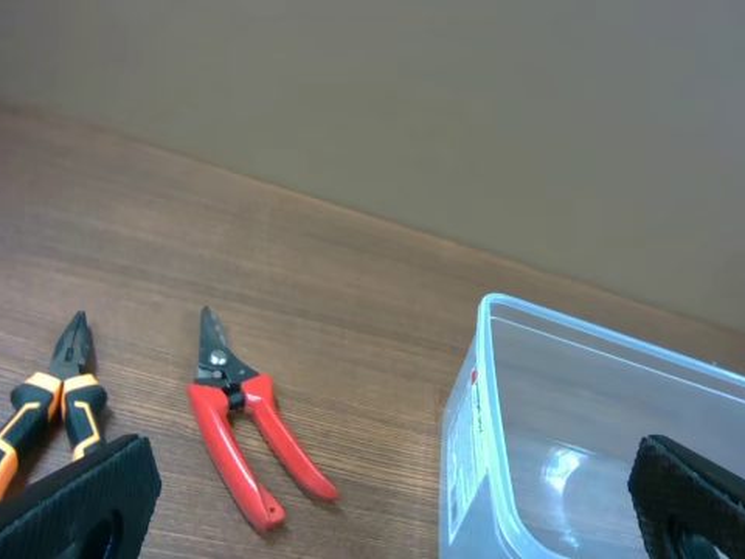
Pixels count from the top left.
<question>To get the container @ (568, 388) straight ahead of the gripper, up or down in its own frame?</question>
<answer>down</answer>
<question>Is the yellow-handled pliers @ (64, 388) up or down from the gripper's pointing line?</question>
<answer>down</answer>
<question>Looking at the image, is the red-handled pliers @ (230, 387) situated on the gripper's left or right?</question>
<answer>left</answer>
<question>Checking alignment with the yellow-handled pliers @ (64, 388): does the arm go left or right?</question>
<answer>left</answer>
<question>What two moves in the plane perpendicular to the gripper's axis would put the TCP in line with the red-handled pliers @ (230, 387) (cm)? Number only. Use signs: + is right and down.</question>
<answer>-10.3, 12.2</answer>
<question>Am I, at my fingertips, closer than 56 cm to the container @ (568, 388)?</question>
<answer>Yes.</answer>
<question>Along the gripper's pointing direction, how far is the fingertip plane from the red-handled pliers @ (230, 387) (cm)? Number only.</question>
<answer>17.7</answer>
